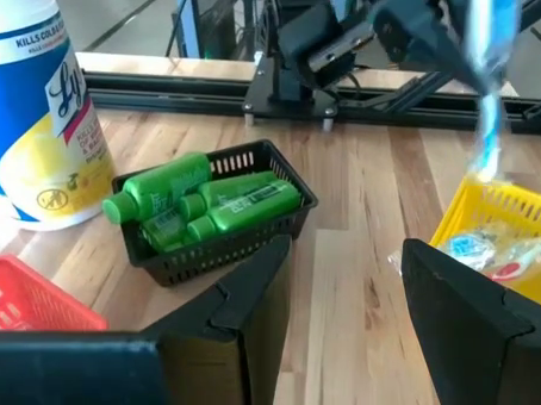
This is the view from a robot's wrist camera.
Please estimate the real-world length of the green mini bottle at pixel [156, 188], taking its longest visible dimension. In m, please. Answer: approximately 0.095 m
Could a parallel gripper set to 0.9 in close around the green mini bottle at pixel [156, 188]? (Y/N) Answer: N
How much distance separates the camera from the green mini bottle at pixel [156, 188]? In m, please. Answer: approximately 0.315 m
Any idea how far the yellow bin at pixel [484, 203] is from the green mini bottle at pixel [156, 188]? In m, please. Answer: approximately 0.299 m
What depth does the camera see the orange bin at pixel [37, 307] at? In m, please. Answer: approximately 0.285 m
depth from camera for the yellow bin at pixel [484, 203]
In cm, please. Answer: approximately 37.2 cm
